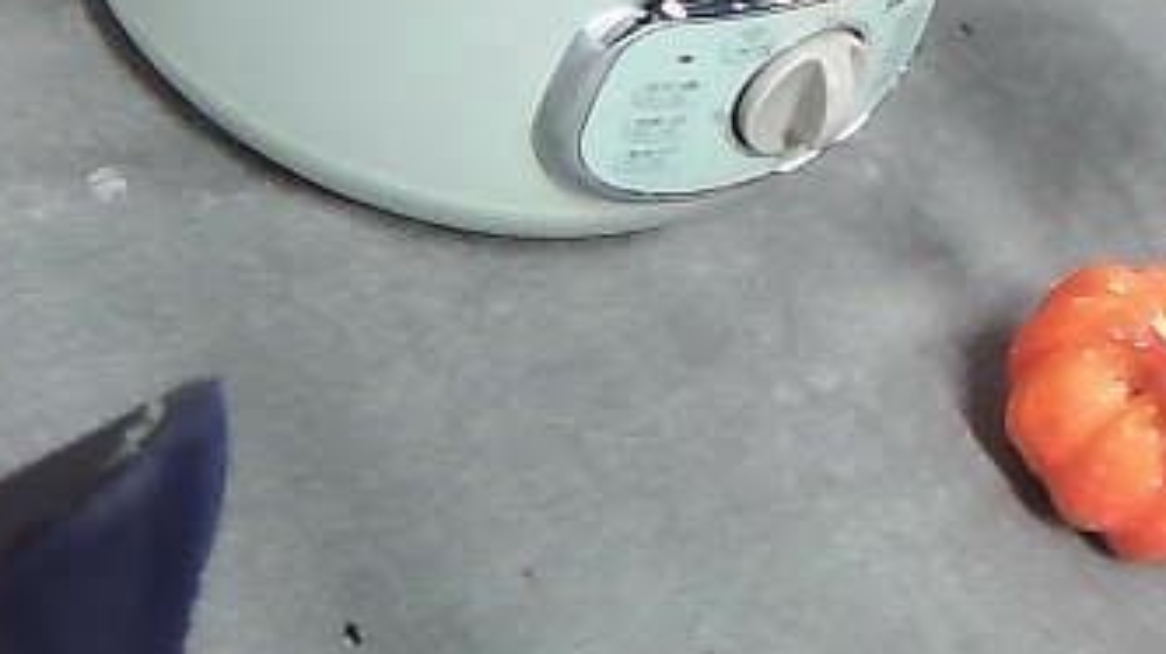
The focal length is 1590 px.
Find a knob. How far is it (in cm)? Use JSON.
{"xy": [800, 103], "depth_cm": 39.9}
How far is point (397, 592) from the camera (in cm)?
37.1
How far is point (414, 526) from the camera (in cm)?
38.3
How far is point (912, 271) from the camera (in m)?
0.485
